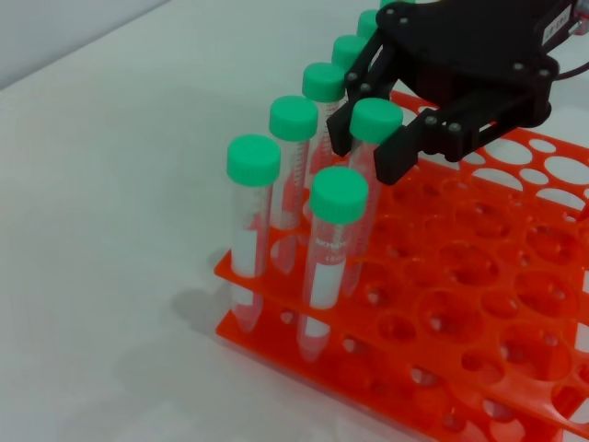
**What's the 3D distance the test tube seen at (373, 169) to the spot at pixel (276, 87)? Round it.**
25 cm

